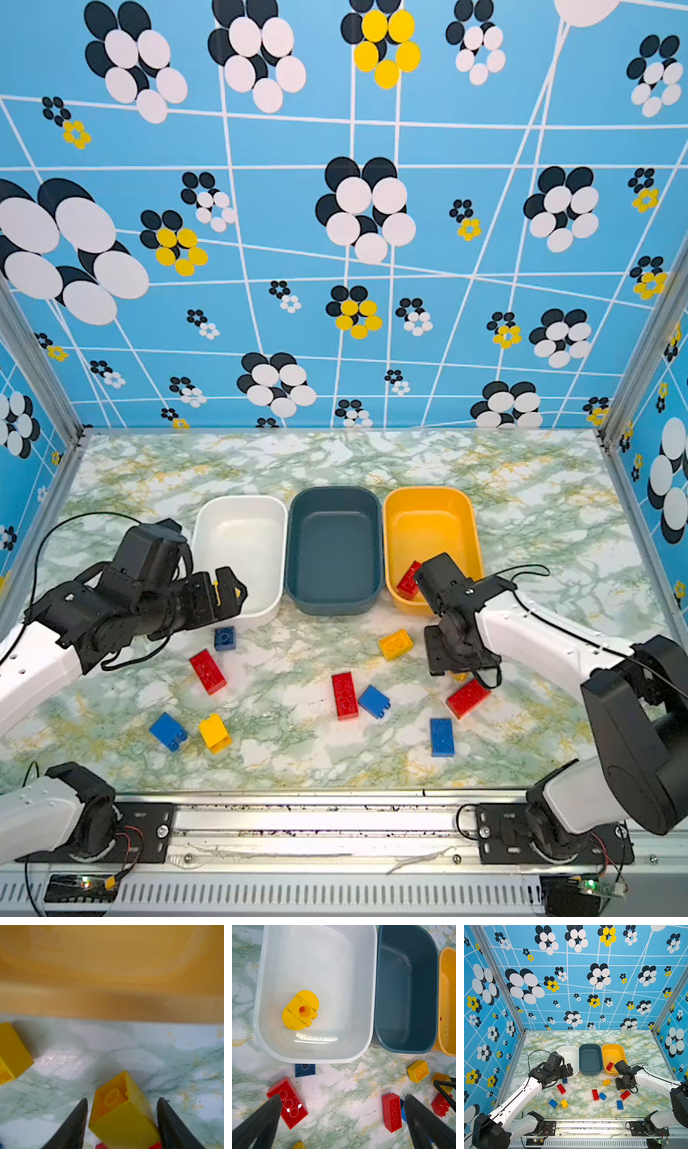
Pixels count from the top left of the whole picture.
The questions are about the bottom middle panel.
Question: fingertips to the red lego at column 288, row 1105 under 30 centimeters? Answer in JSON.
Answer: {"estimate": true}

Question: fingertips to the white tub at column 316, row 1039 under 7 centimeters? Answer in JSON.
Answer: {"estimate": false}

